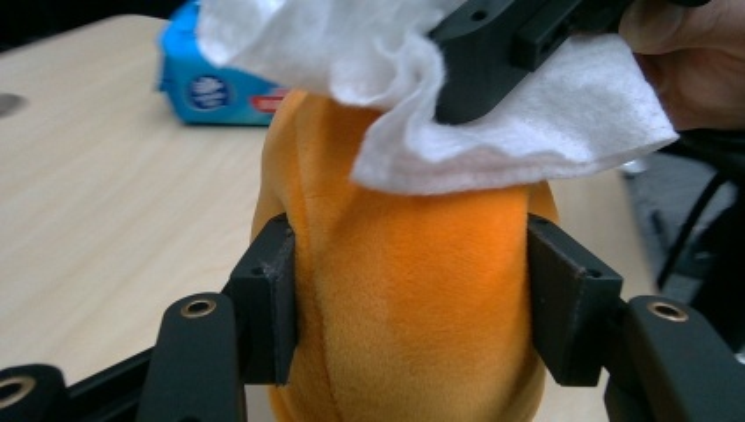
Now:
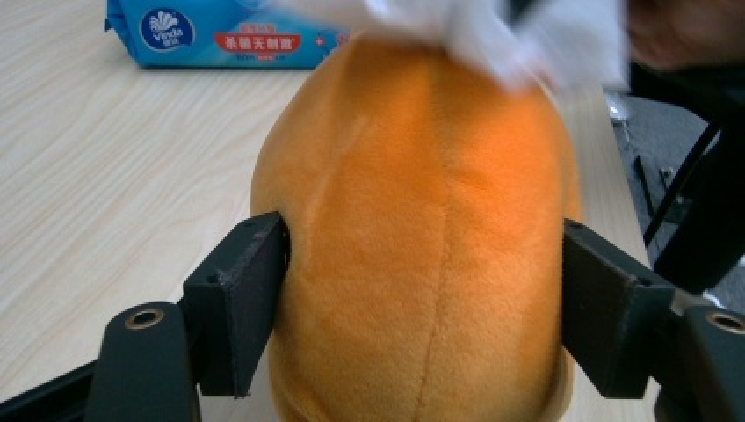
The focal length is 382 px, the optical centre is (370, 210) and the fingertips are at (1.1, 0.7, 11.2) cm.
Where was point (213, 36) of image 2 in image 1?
[249, 98]
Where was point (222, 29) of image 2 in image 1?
[257, 92]
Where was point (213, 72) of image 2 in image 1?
[247, 130]
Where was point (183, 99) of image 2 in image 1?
[220, 153]
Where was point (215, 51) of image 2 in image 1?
[250, 111]
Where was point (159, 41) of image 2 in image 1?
[200, 102]
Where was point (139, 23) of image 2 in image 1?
[184, 87]
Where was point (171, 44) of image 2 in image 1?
[212, 105]
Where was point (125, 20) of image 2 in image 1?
[172, 84]
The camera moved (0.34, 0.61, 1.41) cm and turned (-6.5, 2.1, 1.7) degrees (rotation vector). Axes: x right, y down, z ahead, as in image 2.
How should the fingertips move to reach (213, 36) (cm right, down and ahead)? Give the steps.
Match in image 1: (249, 98)
Lens distortion: small, but the parallax is too slight for a reliable depth
Estimated depth: about 26.9 cm
Right of the camera: about -11.2 cm
Down from the camera: about -12.4 cm
From the fingertips = (right, down, depth) - fingertips = (-11.2, -12.4, 26.9) - (1.1, 0.7, 11.2) = (-12.3, -13.1, 15.7) cm
Between the fingers? no
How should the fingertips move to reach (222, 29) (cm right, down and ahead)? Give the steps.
Match in image 1: (257, 92)
Lens distortion: small, but the parallax is too slight for a reliable depth
Estimated depth: about 26.6 cm
Right of the camera: about -10.4 cm
Down from the camera: about -12.8 cm
From the fingertips = (right, down, depth) - fingertips = (-10.4, -12.8, 26.6) - (1.1, 0.7, 11.2) = (-11.5, -13.5, 15.4) cm
Between the fingers? no
